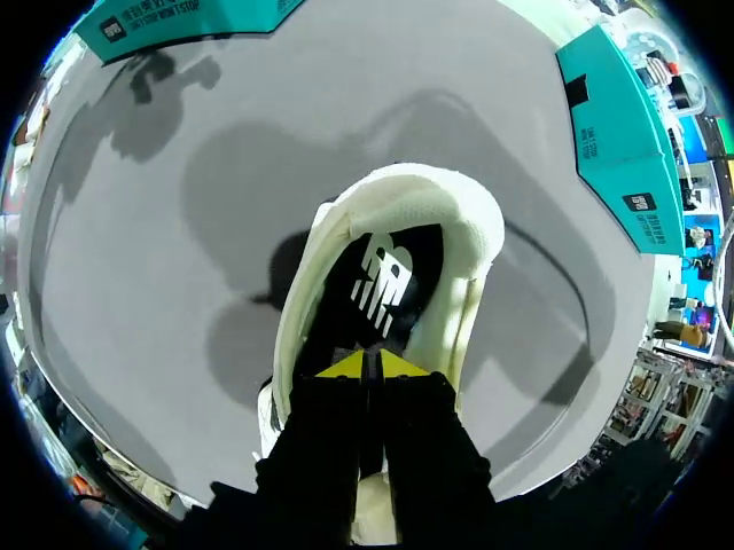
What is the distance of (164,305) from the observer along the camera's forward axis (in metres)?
0.147

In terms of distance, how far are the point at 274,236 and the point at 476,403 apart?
9.76 inches

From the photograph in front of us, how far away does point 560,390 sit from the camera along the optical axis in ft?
0.789

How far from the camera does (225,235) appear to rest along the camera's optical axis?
15.6 centimetres

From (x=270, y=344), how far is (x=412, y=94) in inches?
9.47

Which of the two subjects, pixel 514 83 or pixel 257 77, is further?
pixel 514 83

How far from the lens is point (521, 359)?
0.214m

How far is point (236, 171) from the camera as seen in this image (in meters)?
0.155

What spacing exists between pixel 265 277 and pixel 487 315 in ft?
0.622

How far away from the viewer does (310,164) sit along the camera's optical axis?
16.5 cm

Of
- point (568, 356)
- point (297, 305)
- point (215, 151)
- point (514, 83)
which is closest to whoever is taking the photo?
point (297, 305)

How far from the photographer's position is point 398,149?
0.177 metres

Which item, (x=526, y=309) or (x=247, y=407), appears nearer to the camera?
(x=247, y=407)

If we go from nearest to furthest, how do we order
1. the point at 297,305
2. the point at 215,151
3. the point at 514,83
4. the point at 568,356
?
the point at 297,305 → the point at 215,151 → the point at 514,83 → the point at 568,356

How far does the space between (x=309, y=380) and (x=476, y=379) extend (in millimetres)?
192

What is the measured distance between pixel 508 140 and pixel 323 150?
18.3cm

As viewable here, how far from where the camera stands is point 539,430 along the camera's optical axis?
0.242m

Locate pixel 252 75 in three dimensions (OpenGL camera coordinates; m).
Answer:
(-0.107, 0.170, -0.149)

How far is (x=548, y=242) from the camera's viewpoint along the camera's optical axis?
212 mm

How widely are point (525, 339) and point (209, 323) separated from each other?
0.300 meters

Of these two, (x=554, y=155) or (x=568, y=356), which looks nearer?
(x=554, y=155)

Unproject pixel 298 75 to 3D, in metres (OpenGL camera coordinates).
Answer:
(-0.064, 0.164, -0.157)

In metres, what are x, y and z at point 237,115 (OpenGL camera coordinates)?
(-0.111, 0.123, -0.151)
